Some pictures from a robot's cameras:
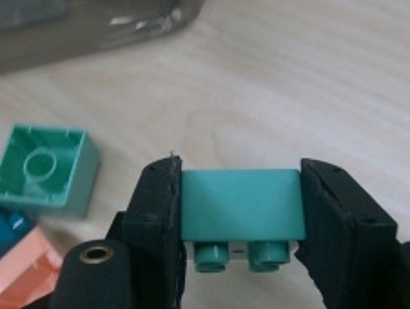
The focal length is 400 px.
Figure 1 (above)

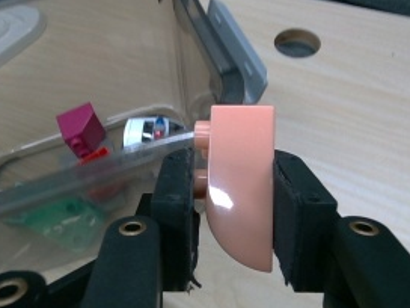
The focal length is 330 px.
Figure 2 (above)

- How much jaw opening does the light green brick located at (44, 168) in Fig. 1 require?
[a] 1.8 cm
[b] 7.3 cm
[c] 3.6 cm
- c
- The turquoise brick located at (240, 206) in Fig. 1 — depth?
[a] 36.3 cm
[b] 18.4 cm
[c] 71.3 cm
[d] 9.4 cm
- d
